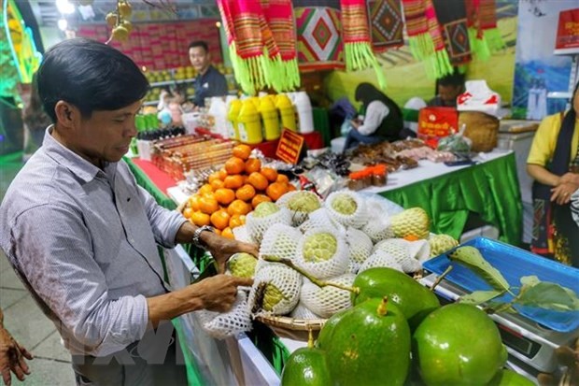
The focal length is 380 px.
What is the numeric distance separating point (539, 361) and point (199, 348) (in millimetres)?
1483

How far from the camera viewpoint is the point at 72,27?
6250mm

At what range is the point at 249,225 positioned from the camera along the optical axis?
151cm

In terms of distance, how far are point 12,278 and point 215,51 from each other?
17.6 ft

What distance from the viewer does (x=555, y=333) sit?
0.77 meters

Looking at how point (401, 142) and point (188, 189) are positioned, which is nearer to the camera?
point (188, 189)

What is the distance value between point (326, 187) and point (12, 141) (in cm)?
735

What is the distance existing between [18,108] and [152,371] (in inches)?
282

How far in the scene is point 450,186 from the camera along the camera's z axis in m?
2.66

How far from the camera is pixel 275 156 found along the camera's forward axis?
291 centimetres

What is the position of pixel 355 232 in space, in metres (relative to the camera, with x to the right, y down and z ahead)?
(0.24, 0.14, 1.38)

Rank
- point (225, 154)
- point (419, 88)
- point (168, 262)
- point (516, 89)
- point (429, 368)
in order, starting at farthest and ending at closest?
1. point (419, 88)
2. point (516, 89)
3. point (225, 154)
4. point (168, 262)
5. point (429, 368)

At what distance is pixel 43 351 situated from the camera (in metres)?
2.67

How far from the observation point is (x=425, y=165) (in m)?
2.86

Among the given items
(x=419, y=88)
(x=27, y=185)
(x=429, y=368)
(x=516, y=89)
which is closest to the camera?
(x=429, y=368)

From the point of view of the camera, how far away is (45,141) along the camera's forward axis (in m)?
1.10

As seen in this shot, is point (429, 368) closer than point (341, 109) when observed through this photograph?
Yes

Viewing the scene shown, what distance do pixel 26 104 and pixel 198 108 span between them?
2.96m

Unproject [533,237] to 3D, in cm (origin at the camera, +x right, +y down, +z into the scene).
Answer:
(179, 33, 278)

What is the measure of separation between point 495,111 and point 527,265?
8.03ft

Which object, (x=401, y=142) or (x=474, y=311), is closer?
(x=474, y=311)

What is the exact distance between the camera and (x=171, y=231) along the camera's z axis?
1.60 metres

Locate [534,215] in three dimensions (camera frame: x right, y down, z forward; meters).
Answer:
(1.76, 0.16, 2.72)
